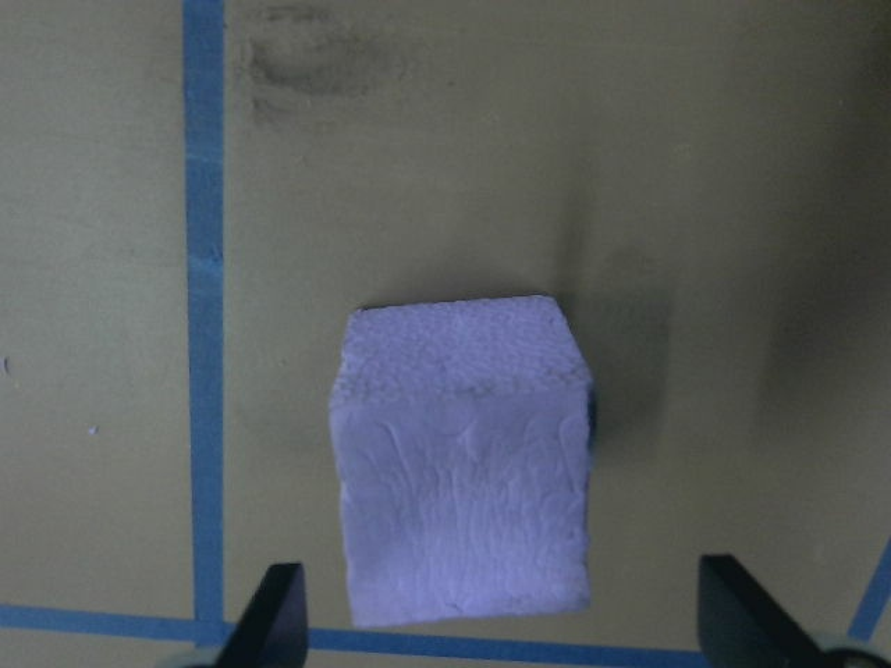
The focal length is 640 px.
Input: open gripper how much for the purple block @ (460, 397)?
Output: 5.5 centimeters.
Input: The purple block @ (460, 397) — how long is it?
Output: 8.1 centimeters.
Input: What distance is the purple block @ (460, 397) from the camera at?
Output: 13.6 centimeters.
